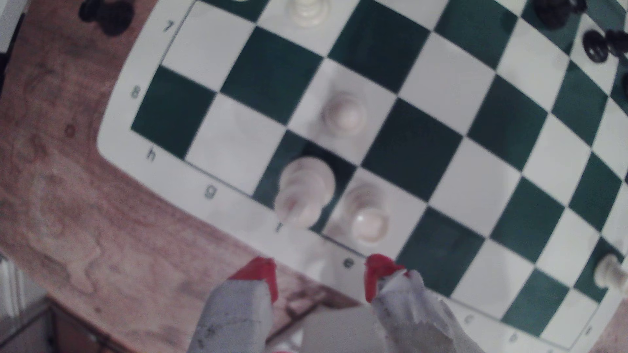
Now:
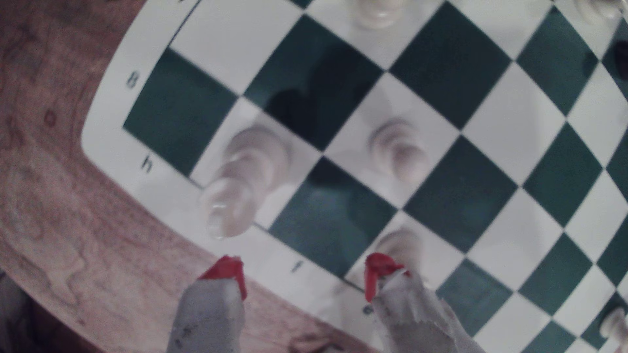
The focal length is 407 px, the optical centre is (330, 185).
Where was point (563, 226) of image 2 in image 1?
[521, 171]
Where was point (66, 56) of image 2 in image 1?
[81, 78]
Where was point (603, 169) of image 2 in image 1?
[549, 112]
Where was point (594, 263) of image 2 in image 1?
[566, 206]
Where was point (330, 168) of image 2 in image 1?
[294, 138]
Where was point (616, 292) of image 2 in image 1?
[602, 238]
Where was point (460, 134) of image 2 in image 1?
[398, 97]
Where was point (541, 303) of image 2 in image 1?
[518, 250]
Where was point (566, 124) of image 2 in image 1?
[497, 76]
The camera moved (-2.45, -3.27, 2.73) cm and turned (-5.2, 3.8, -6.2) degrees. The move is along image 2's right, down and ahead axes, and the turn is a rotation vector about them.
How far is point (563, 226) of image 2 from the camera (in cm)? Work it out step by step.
Match in image 1: (521, 171)
Lens distortion: too large to triangulate
Depth by eye ≈ 15.3 cm
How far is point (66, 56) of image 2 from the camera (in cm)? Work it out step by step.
Match in image 1: (81, 78)
Lens distortion: too large to triangulate
Depth by eye ≈ 13.3 cm
